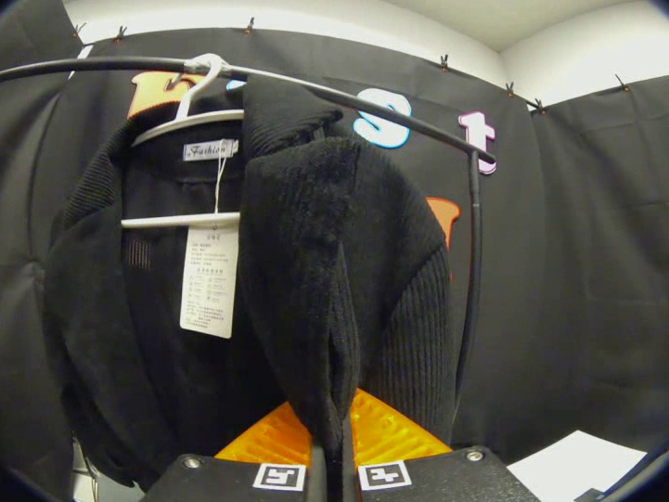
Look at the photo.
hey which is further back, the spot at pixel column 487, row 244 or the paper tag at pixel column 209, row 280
the spot at pixel column 487, row 244
